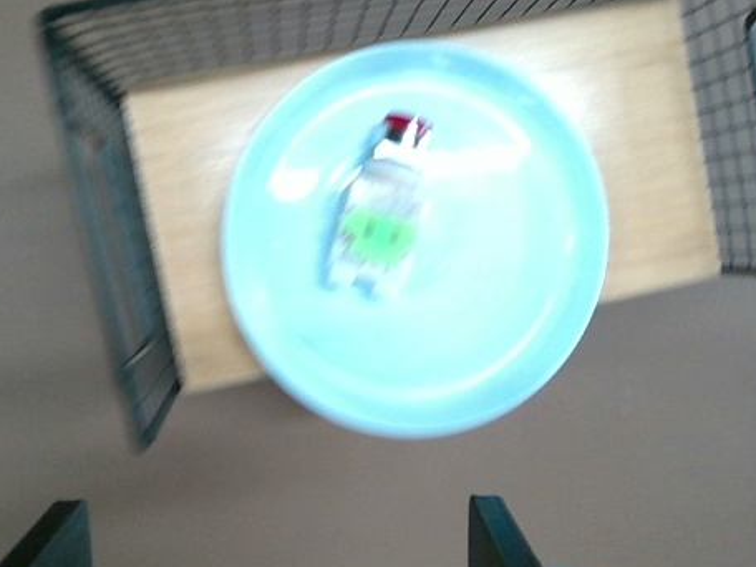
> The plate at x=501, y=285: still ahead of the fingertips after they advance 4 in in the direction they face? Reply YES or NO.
YES
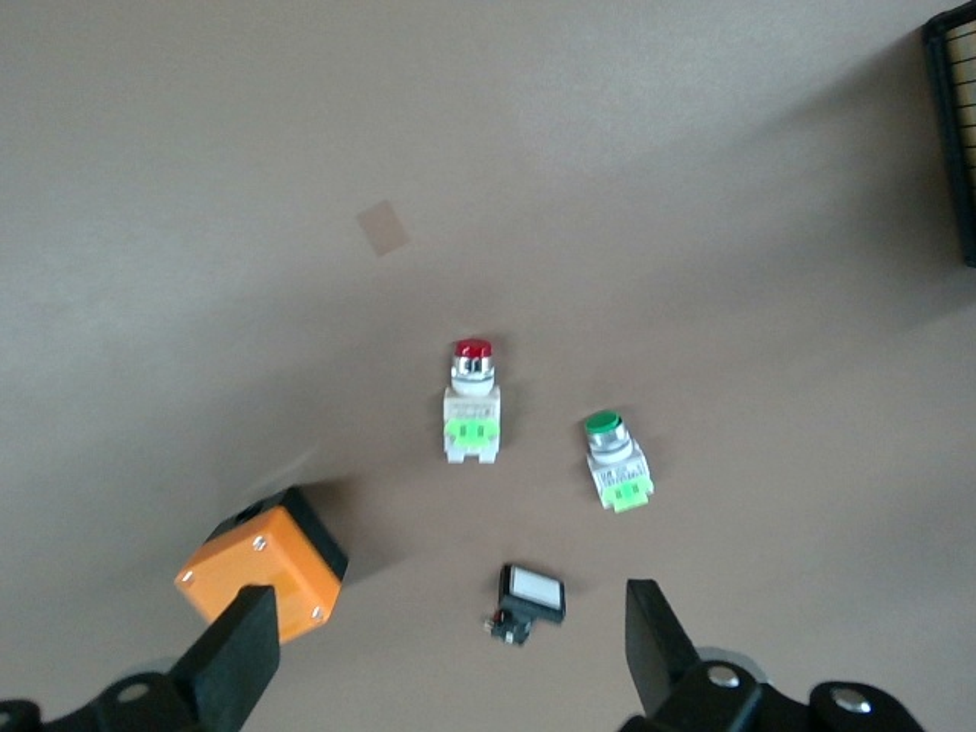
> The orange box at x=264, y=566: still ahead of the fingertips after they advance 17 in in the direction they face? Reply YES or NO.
NO
